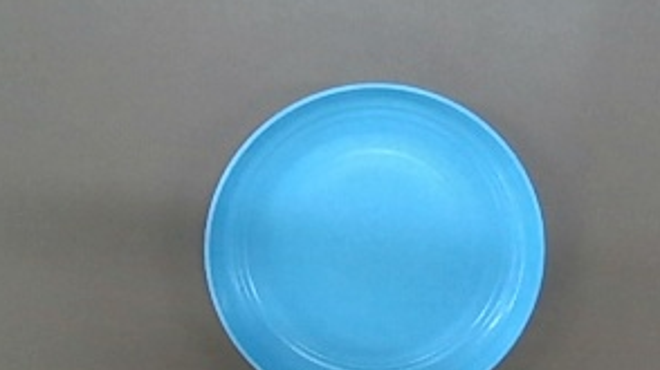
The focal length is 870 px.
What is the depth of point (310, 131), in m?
0.508
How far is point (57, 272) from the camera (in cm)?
53.3
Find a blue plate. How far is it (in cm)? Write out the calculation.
Pixel: (373, 225)
Edge pixels: (255, 367), (492, 131)
Apparent span = sqrt((492 - 255)**2 + (367 - 131)**2) = 334 px
Real span ~ 19.6 cm
Distance = focal length * real span / apparent span = 870 * 19.6 / 334 = 51.1 cm
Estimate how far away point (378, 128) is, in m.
0.511
